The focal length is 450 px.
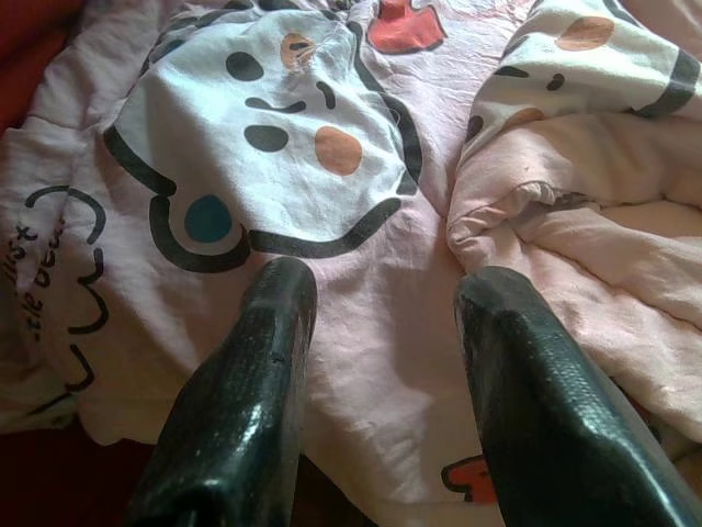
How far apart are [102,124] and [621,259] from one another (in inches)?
11.16

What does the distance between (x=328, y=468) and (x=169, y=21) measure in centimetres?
29.8

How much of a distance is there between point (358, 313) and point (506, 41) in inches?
9.41

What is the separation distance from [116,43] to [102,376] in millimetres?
225

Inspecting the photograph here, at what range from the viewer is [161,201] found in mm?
229

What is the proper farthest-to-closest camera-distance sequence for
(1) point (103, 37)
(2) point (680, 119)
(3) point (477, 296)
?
(1) point (103, 37), (2) point (680, 119), (3) point (477, 296)

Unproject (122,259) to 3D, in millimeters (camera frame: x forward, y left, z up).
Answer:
(227, 119, 2)

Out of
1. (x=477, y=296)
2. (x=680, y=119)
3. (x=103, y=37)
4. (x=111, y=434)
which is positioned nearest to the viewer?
(x=477, y=296)

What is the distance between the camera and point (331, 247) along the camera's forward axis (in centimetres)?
21.5

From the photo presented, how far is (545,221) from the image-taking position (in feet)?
0.70

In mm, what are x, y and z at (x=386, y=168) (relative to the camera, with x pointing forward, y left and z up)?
(241, -18, 52)

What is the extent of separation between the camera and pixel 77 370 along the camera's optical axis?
0.25 meters

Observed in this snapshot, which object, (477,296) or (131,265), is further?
(131,265)

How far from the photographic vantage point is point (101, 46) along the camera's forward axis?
303mm

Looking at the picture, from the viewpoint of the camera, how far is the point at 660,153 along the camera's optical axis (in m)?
0.21

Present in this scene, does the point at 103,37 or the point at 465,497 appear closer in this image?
the point at 465,497

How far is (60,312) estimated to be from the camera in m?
0.24

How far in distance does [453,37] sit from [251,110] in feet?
0.55

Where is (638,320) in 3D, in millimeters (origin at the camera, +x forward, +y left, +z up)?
(188, -122, -24)

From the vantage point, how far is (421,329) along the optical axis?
214mm

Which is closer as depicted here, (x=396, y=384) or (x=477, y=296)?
(x=477, y=296)

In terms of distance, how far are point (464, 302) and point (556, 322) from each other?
0.02 m

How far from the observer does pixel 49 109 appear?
280mm
